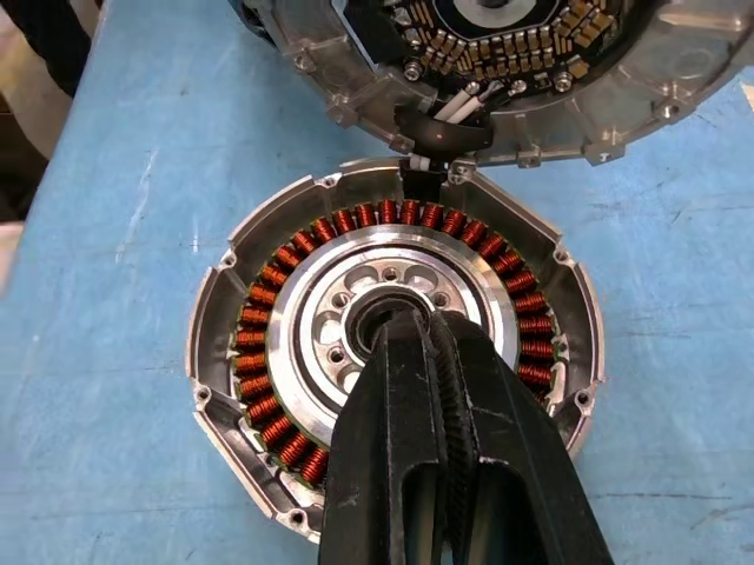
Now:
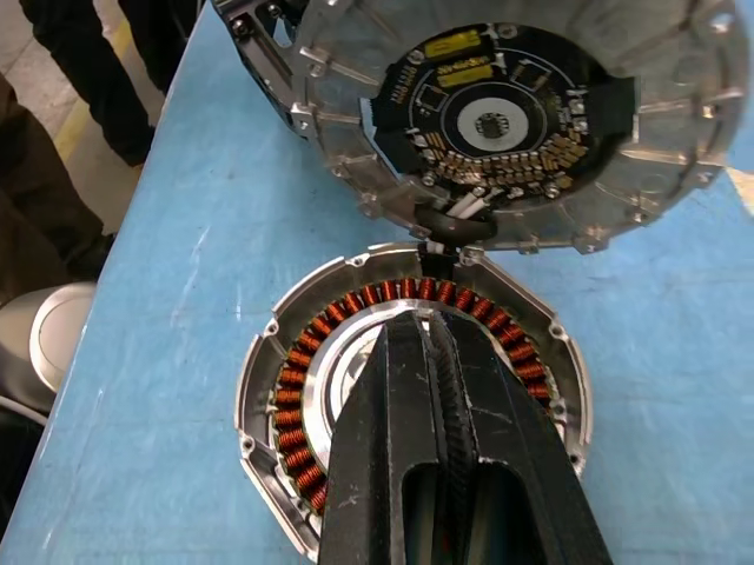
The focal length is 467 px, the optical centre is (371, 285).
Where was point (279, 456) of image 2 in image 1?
[242, 406]
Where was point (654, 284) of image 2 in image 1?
[661, 211]
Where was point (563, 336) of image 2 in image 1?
[569, 261]
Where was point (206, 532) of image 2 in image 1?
[163, 490]
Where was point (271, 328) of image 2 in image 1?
[228, 261]
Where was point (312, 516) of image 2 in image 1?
[283, 473]
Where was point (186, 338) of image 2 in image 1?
[135, 275]
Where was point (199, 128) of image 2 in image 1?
[145, 38]
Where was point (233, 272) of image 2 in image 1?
[188, 201]
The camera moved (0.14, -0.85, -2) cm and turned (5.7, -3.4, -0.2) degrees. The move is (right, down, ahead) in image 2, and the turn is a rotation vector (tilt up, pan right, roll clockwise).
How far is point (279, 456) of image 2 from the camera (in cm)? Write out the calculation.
Same point in image 1: (242, 406)
Lens distortion: small
With the camera's turn undone = (242, 406) rotated by (-5.7, 3.4, 0.2) degrees = (267, 454)
Parallax in x = 267 - 279 = -12 px
Pixels from centre = 267 - 371 = -104 px
Depth = (focal length · move right - pixels from centre · move ahead) / parallax = (467 · 0.14 - (-104) · (-2)) / (-12) = (65.38 - 208) / (-12) = -142.62 / (-12) = 11.9 cm
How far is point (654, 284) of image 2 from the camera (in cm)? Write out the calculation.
Same point in image 1: (661, 211)
Lens distortion: small
With the camera's turn undone = (661, 211) rotated by (-5.7, 3.4, 0.2) degrees = (698, 257)
Parallax in x = 698 - 654 = 44 px
Pixels from centre = 698 - 371 = 327 px
Depth = (focal length · move right - pixels from centre · move ahead) / parallax = (467 · 0.14 - 327 · (-2)) / 44 = (65.38 - (-654)) / 44 = 719.38 / 44 = 16.3 cm
